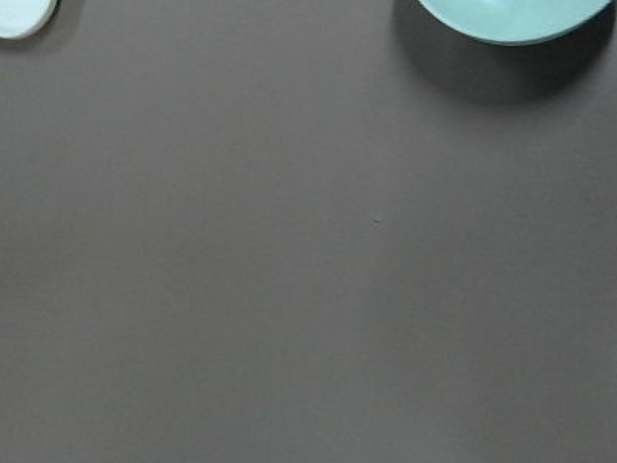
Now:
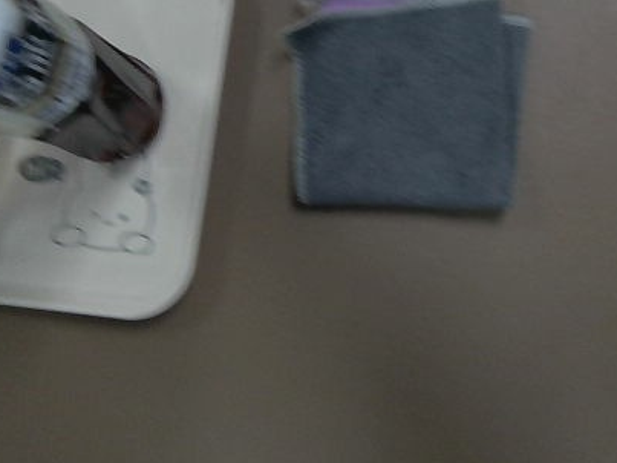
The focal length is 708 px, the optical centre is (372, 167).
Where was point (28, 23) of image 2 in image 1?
out of view
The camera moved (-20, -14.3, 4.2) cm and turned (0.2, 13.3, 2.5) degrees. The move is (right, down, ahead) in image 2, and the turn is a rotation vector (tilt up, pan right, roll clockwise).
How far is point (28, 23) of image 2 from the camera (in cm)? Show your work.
Match in image 1: out of view, so can't triangulate
Depth: about 27.2 cm
